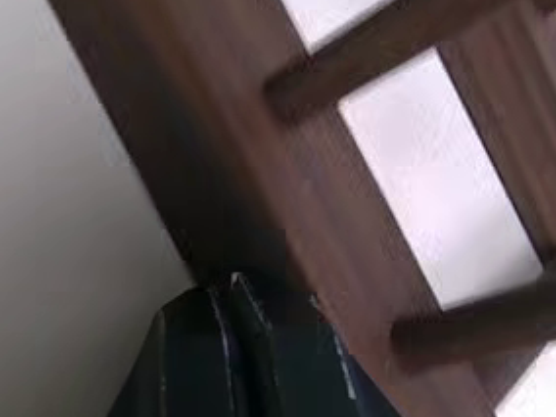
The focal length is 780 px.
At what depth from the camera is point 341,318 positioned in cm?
9.9

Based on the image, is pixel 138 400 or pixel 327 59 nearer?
pixel 138 400

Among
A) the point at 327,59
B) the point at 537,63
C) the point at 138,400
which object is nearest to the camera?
the point at 138,400

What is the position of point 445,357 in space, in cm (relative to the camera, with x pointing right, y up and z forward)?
(2.0, -1.9, 9.9)

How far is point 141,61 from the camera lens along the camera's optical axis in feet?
0.334

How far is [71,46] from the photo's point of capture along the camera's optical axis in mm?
108

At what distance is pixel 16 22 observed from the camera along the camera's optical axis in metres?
0.105

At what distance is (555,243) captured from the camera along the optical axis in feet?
0.557

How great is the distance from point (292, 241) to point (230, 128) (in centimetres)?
1.6

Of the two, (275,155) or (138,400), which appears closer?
(138,400)

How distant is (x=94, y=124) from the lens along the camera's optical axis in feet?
0.350

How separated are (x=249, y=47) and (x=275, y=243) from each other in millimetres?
26

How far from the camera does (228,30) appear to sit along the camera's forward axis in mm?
101

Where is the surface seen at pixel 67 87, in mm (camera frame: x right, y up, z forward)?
(-29, 17, 106)

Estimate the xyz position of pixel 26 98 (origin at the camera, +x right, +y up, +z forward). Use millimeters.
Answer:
(-34, 15, 102)

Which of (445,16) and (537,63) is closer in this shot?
(445,16)

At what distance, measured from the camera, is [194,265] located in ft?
0.354

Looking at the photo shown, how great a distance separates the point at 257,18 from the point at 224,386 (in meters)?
0.054

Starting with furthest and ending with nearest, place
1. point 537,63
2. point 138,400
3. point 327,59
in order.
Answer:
1. point 537,63
2. point 327,59
3. point 138,400

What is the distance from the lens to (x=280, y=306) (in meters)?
0.079

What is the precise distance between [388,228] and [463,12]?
0.035 meters

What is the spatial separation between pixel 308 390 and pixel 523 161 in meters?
0.115

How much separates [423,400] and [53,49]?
7.0cm
